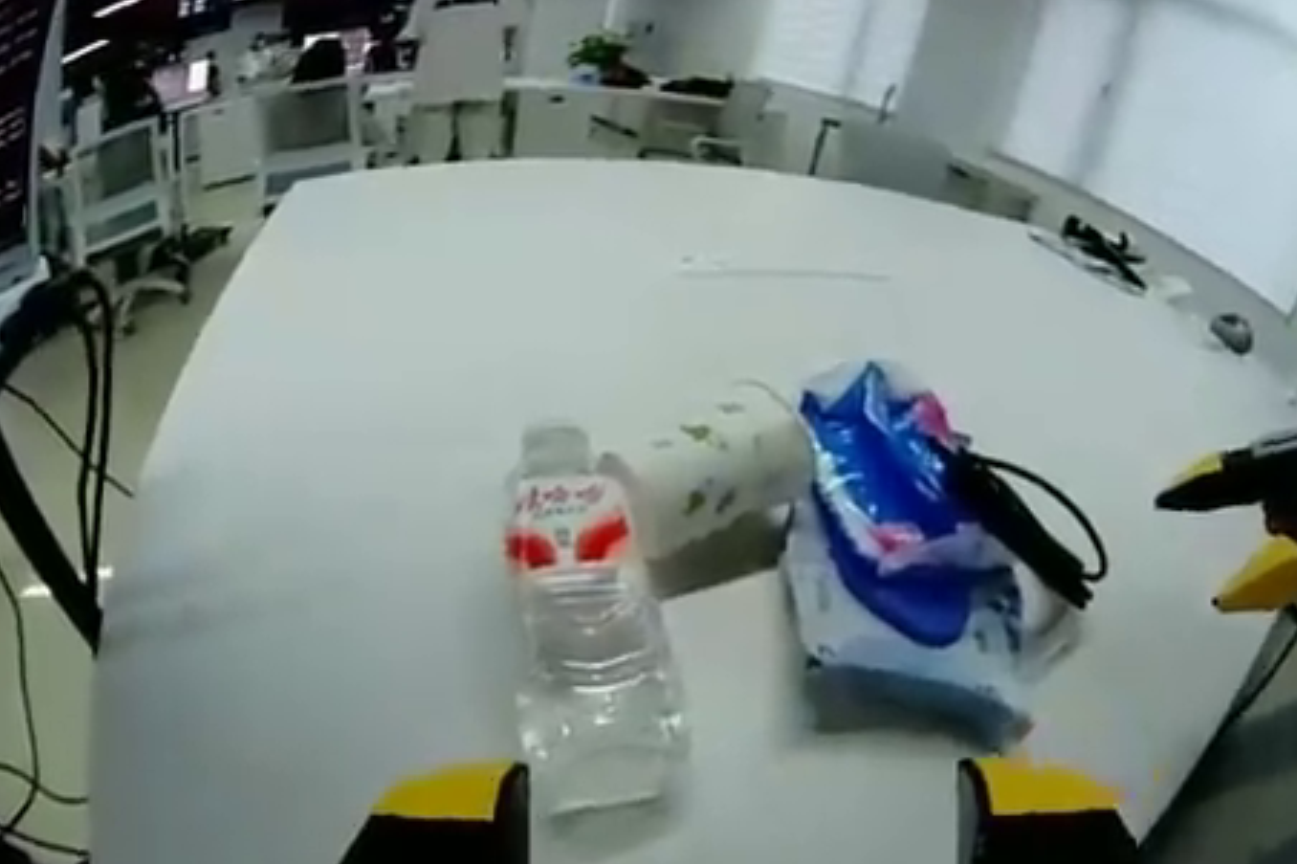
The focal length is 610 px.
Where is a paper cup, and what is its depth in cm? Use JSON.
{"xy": [733, 460], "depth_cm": 25.9}
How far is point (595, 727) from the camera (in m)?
0.175
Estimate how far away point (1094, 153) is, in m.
2.061
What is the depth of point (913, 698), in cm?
22.9
